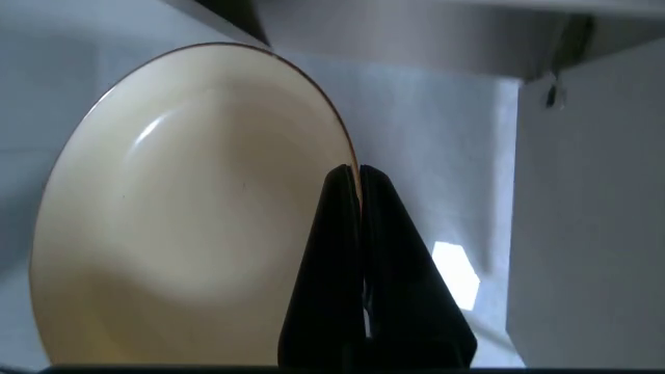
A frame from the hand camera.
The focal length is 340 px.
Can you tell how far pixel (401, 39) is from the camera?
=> The depth is 449 mm.
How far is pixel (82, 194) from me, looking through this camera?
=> 134 mm or so.
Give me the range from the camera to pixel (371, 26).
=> Estimated at 452 mm.
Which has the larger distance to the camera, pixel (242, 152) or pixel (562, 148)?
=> The more distant is pixel (562, 148).
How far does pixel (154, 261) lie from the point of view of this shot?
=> Roughly 138 mm.
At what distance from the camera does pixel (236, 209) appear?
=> Estimated at 139 mm.
